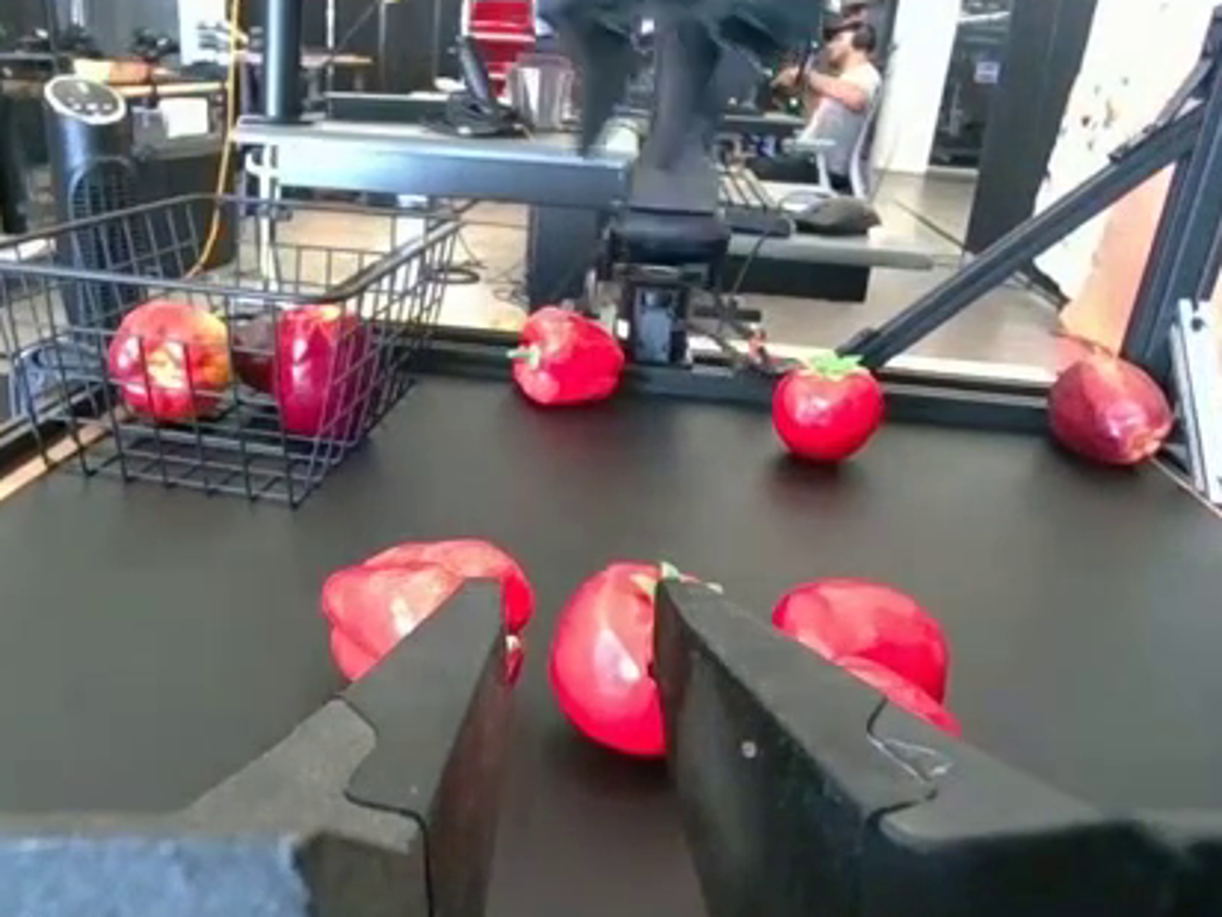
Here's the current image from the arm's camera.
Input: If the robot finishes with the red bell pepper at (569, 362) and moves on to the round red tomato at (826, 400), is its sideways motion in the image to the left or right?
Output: right
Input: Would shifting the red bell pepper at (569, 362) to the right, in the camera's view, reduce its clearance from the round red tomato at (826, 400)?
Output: yes
